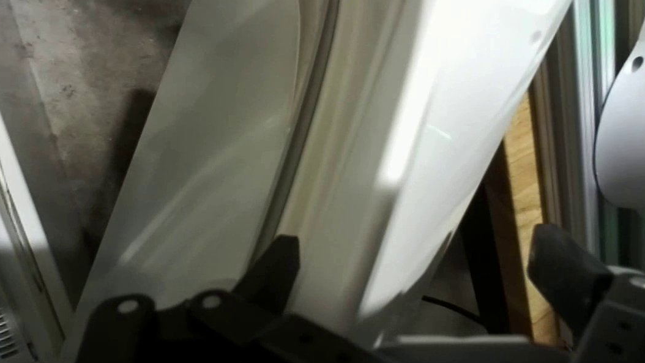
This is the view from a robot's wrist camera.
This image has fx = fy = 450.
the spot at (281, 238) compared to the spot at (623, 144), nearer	The spot at (281, 238).
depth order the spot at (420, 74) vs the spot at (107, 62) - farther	The spot at (107, 62).
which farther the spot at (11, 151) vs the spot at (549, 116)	The spot at (11, 151).
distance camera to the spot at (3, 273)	19.1 in.
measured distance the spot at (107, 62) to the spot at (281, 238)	32.7 in.
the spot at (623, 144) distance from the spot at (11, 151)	22.6 in.
